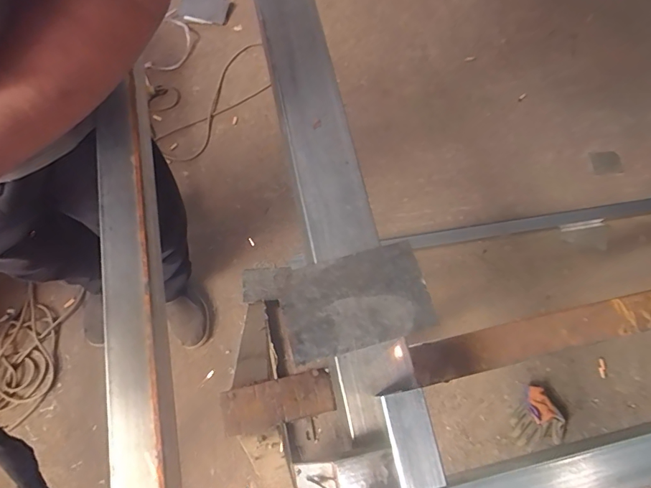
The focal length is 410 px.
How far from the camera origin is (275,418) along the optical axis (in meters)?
0.468

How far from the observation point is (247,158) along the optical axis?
136.9 cm

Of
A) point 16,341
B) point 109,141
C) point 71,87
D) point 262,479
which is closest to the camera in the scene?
point 71,87

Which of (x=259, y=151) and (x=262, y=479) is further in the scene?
(x=259, y=151)

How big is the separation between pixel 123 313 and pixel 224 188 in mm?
977

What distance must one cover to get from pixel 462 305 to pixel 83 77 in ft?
3.673

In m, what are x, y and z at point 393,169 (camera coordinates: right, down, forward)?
(0.221, -0.243, 1.335)

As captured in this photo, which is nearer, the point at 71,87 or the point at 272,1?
the point at 71,87

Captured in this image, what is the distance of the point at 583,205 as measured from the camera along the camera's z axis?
136.3 centimetres

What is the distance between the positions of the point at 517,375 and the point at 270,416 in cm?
93.3

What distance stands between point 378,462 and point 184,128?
50.82 inches

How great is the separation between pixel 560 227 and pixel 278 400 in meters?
1.200

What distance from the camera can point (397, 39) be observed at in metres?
1.457

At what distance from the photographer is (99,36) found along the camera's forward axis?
0.943 ft

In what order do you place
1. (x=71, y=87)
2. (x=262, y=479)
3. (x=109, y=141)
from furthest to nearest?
1. (x=262, y=479)
2. (x=109, y=141)
3. (x=71, y=87)

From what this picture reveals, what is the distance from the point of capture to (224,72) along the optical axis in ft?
4.842

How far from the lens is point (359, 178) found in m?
0.486

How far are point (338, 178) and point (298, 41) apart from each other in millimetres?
206

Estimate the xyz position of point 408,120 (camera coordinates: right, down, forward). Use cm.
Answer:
(29.6, -44.4, 147.6)

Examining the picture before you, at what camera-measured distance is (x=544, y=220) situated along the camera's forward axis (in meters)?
1.333

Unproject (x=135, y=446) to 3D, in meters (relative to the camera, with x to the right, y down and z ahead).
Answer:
(-0.162, 0.172, 0.350)

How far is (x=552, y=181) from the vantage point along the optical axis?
1424mm

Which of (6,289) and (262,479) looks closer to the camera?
(262,479)
